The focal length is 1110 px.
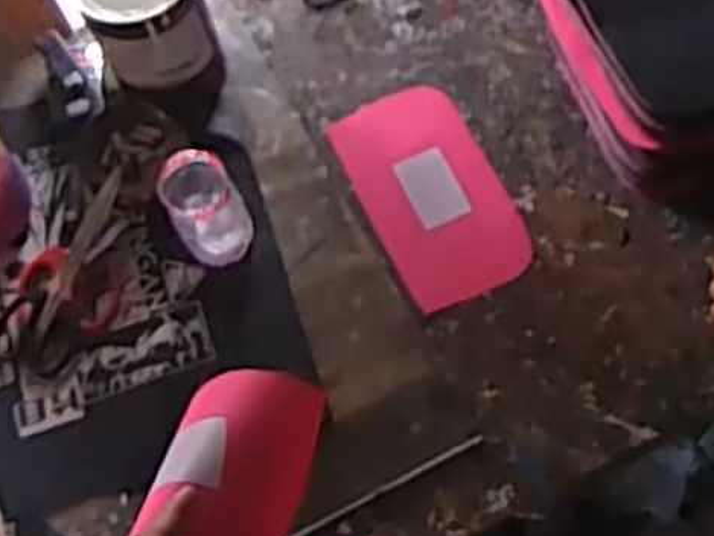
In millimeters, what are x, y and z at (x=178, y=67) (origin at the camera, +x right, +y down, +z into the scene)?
(-164, -187, 1102)

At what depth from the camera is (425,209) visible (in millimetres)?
1076

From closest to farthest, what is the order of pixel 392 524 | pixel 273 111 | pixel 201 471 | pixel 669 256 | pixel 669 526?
pixel 201 471 → pixel 392 524 → pixel 669 256 → pixel 273 111 → pixel 669 526

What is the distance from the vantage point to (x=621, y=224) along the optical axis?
1050mm

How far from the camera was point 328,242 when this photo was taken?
3.501 feet

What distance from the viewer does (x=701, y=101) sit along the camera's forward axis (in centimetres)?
95.5

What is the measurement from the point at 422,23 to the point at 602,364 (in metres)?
0.42

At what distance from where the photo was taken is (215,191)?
1.03m

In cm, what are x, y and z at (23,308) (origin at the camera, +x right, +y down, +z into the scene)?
(-29.6, 3.8, 105.8)

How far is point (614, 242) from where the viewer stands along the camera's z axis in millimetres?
1043

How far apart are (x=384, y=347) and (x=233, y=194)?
19.6 centimetres

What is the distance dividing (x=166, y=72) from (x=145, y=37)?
55 mm

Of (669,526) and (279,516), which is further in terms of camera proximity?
(669,526)

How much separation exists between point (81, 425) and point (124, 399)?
4.2cm

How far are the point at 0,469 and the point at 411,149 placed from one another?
1.551ft

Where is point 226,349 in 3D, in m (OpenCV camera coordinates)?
(-0.115, 0.074, 1.025)

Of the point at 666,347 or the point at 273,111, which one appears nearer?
the point at 666,347

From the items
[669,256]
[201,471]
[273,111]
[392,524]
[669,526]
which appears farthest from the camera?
[669,526]

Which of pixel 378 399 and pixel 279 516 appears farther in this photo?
pixel 378 399

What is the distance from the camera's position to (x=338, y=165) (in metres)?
1.11

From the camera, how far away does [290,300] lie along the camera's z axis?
1.04 m

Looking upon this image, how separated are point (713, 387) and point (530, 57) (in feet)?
1.32

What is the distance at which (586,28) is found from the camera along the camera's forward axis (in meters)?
1.04
